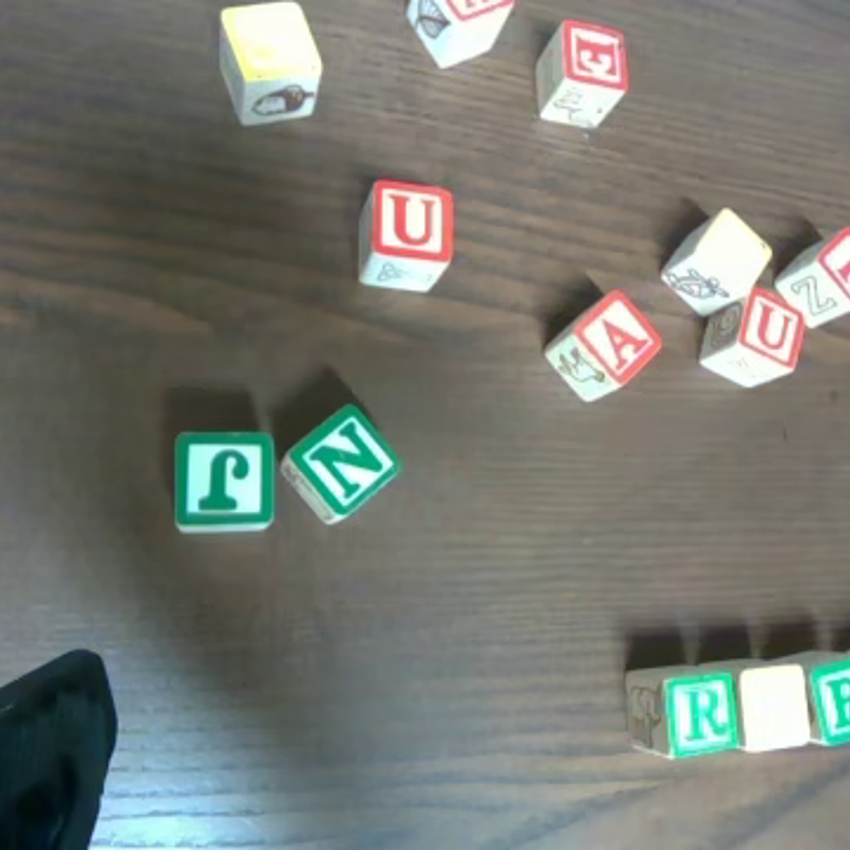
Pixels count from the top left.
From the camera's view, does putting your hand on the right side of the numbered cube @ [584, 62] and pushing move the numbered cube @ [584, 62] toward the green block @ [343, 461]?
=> Yes
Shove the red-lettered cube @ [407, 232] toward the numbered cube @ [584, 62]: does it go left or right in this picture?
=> Right
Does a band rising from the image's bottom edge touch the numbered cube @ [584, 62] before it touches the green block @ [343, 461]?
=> No
